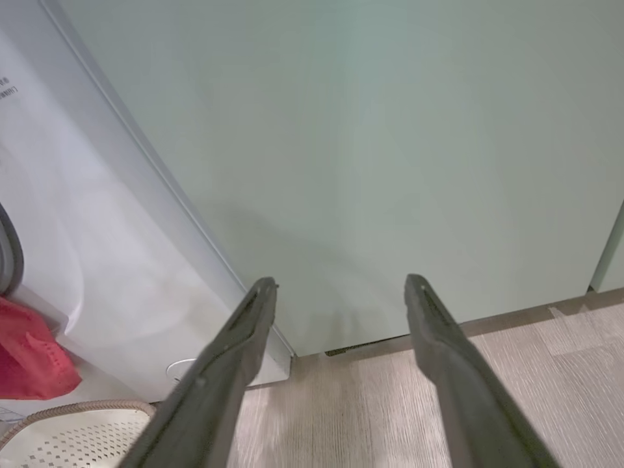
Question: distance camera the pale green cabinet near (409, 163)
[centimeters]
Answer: 26.3 cm

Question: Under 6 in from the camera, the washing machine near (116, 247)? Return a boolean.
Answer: false

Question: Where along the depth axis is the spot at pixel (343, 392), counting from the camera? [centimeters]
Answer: 48.9 cm

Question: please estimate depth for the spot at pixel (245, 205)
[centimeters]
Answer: 28.8 cm

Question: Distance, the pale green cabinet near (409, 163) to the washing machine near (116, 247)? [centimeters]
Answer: 28.2 cm

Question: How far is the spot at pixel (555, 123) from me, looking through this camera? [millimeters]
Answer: 241 mm

